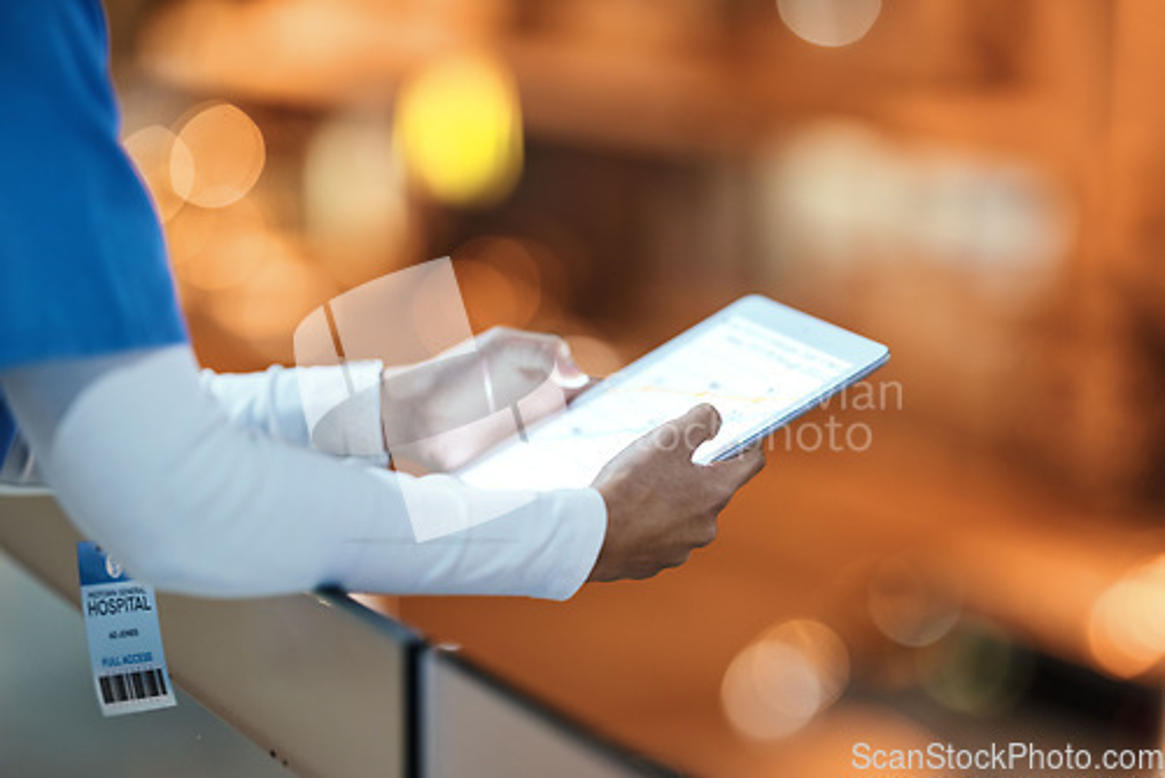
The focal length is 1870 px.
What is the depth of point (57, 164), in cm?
83.4
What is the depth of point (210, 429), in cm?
87.4
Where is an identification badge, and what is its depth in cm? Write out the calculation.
Pixel: (122, 637)
Edges: (94, 543), (143, 709)
Span in pixels = √((143 - 94)² + (709 - 543)²) = 173 px
True span ≈ 9.3 cm
Depth = focal length · true span / span in pixels = 1870 · 9.3 / 173 = 100.5 cm
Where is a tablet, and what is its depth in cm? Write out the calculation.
Pixel: (686, 376)
Edges: (462, 478), (877, 343)
Span in pixels = √((877 - 462)² + (478 - 343)²) = 436 px
True span ≈ 25.3 cm
Depth = focal length · true span / span in pixels = 1870 · 25.3 / 436 = 108.5 cm
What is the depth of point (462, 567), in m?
0.94
